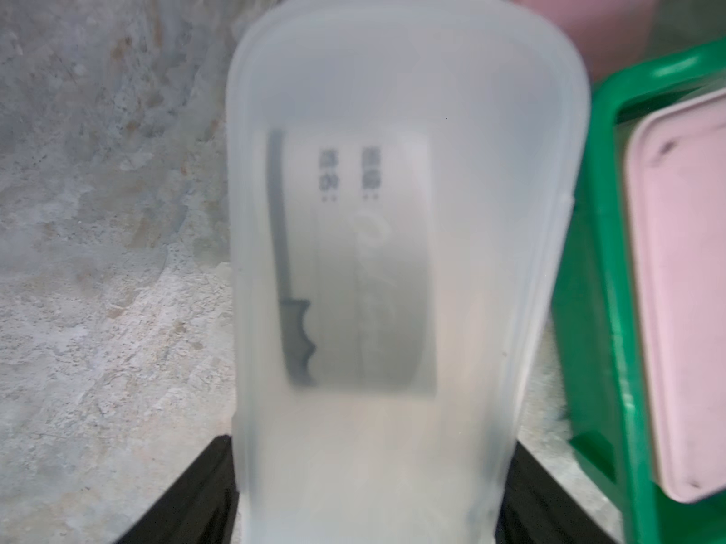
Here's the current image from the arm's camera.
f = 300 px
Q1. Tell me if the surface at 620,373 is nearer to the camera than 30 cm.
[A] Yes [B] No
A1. A

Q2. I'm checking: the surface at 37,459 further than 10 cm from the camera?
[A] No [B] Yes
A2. B

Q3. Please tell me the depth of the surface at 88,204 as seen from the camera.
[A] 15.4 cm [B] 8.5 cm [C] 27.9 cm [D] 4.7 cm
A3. A

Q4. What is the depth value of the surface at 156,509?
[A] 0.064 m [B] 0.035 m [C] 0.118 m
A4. A

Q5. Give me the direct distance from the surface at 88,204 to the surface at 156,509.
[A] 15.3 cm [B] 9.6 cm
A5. A

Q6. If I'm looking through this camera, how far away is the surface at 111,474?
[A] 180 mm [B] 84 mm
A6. A

